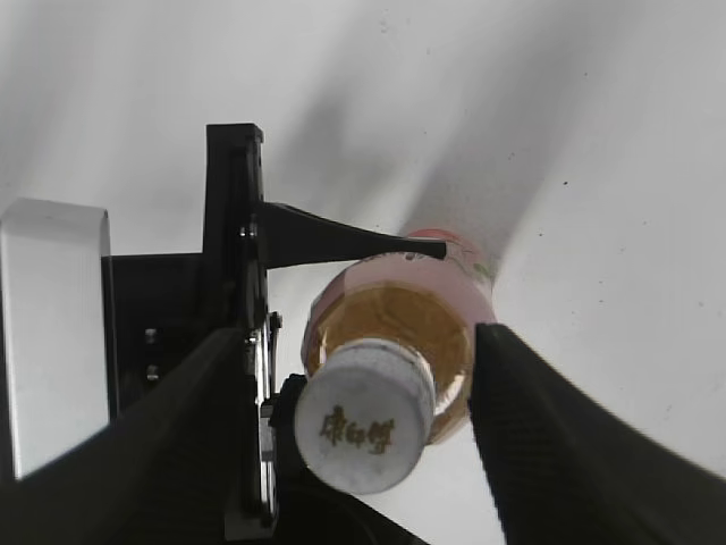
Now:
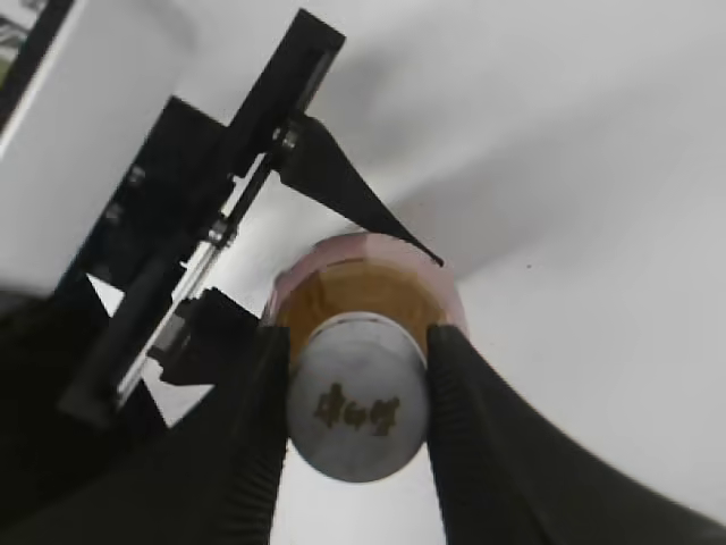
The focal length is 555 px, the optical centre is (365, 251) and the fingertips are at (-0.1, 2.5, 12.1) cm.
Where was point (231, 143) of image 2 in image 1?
[212, 261]
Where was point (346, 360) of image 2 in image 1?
[345, 385]
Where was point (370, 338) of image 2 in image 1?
[365, 365]
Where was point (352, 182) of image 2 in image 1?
[327, 227]
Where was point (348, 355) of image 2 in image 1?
[346, 381]
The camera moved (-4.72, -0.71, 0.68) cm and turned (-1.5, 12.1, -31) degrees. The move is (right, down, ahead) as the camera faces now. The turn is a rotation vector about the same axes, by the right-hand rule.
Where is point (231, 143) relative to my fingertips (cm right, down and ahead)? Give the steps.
Match in image 1: (212, 261)
Lens distortion: small
Corrected for the turn = (212, 261) rotated by (1.5, -12.1, 31) degrees = (104, 127)
Disparity in x = 104 − 231 = -127 px
Pixels from centre = 104 − 365 = -261 px
Depth = (focal length × move right − pixels from centre × move ahead) / disparity = (555 × (-4.72) − (-261) × 0.68) / (-127) = (-2619.6 − (-177.48)) / (-127) = -2442.12 / (-127) = 19.2 cm
Right of the camera = (x − centre x) × depth / focal length = (231 − 365) × 19.2 / 555 = -4.6 cm
Down from the camera = (y − centre y) × depth / focal length = (143 − 251) × 19.2 / 555 = -3.7 cm
From the fingertips = (right, down, depth) − fingertips = (-4.6, -3.7, 19.2) − (-0.1, 2.5, 12.1) = (-4.5, -6.2, 7.1) cm
Between the fingers? no
